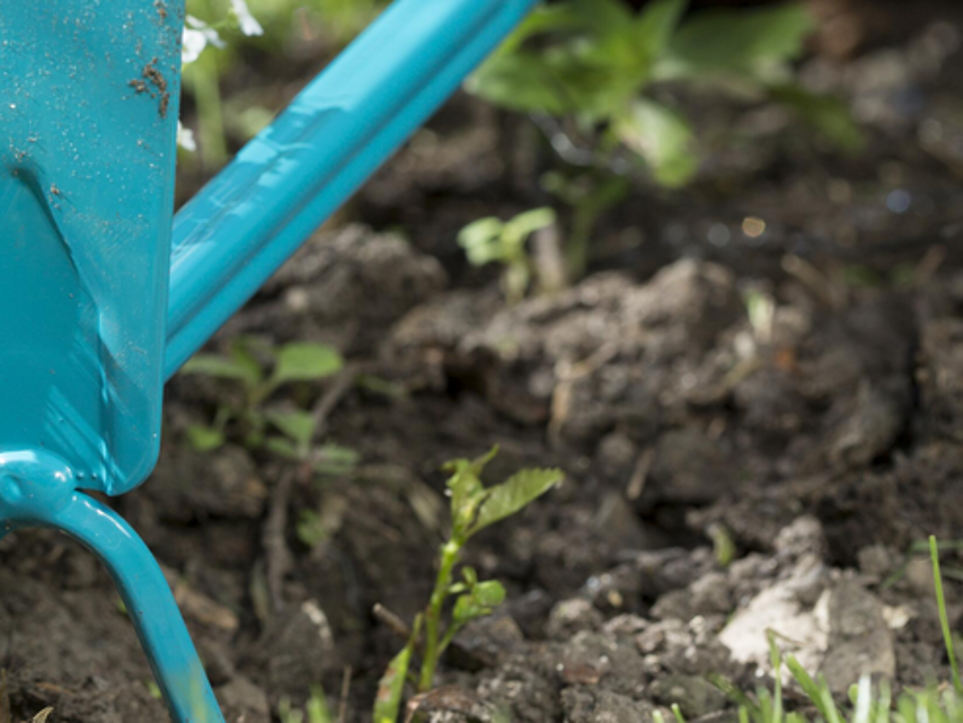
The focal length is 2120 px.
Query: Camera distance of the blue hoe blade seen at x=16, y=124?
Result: 0.445m
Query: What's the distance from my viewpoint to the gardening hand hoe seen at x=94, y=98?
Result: 0.442m
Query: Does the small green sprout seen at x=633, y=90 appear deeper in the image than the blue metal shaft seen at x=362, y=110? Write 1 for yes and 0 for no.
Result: 1
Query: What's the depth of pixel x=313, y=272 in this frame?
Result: 0.629m
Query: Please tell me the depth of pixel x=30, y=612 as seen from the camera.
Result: 0.502m
